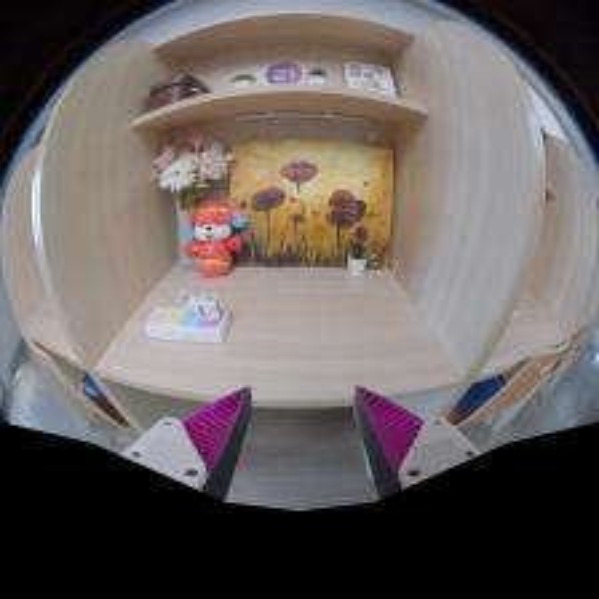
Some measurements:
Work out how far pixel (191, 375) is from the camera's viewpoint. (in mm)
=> 370 mm
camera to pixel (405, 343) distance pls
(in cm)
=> 44.6 cm
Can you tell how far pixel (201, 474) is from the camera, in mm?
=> 60 mm
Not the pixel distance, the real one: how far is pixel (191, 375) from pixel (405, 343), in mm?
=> 422 mm
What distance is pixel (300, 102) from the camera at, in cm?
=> 44.7 cm
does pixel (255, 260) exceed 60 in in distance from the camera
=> nope
